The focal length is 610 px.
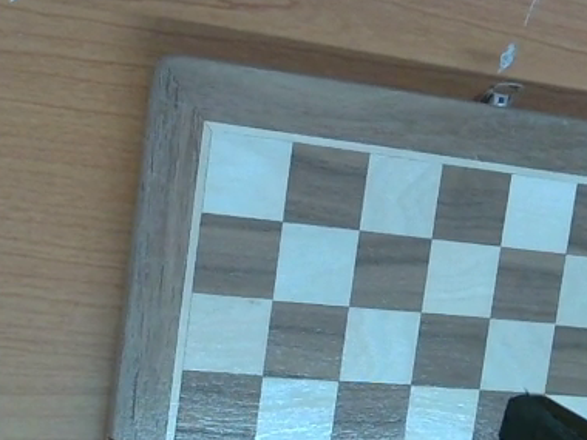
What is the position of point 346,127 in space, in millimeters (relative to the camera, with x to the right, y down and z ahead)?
(20, -35, 230)

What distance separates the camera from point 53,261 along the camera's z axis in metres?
0.23

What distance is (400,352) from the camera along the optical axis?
0.24 m

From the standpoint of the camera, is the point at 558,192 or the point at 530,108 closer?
the point at 558,192

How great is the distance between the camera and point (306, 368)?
23.5cm

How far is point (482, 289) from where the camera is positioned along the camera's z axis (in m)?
0.25

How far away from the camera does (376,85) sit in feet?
0.76

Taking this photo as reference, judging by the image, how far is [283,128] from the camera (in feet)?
0.73

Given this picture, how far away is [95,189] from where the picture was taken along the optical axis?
0.762 ft

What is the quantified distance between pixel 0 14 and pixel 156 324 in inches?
5.14

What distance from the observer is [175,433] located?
224 mm

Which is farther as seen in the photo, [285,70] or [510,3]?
[510,3]

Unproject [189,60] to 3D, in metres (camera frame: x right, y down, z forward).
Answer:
(-0.037, -0.057, 0.213)

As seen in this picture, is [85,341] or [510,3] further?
[510,3]

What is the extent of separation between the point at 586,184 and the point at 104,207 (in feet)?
0.65

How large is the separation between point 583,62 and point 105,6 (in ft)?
0.69

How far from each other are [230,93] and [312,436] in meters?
0.14

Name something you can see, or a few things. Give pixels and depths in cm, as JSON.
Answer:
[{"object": "board", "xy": [434, 260], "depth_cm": 24.5}]
